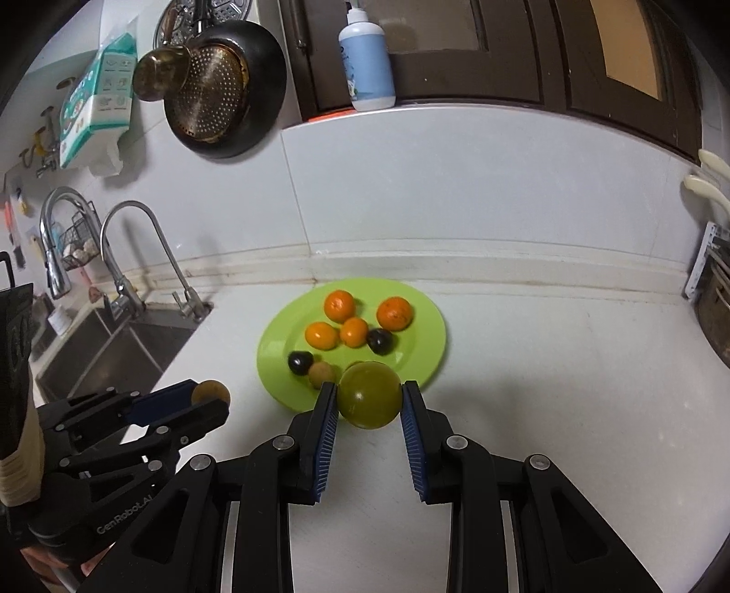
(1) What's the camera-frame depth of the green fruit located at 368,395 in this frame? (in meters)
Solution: 0.108 m
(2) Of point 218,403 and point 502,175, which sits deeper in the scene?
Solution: point 502,175
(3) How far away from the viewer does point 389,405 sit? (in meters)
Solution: 0.110 m
